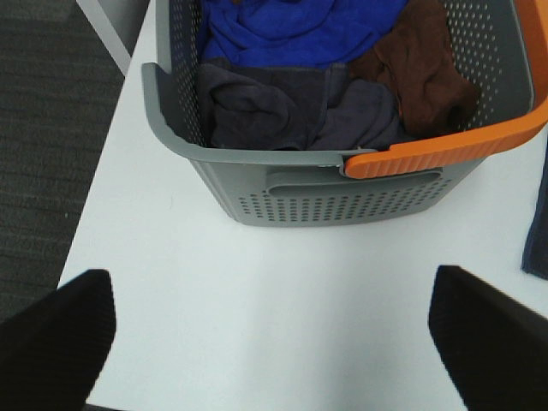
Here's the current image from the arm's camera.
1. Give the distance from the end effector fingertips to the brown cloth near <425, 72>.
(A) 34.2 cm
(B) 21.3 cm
(A)
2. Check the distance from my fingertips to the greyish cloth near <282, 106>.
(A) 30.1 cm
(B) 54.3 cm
(A)
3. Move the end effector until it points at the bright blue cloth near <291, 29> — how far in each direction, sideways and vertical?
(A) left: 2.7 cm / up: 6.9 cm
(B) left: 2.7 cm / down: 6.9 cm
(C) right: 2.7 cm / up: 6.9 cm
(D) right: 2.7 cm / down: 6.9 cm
(C)
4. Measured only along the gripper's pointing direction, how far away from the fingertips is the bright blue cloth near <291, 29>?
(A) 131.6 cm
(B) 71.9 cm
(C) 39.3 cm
(C)
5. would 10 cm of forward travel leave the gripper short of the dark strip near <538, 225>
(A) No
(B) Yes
(B)
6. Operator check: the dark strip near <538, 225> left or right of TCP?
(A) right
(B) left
(A)
